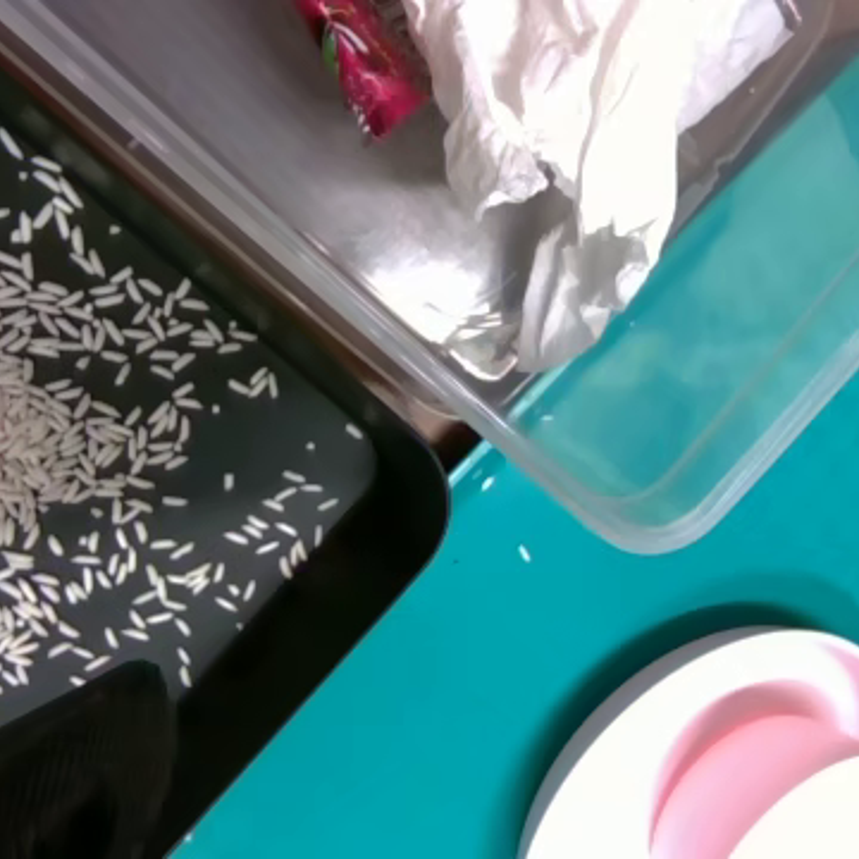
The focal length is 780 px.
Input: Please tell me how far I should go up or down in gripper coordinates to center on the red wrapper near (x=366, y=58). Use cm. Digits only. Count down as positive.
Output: -7.1
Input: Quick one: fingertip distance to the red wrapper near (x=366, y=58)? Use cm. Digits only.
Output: 14.2
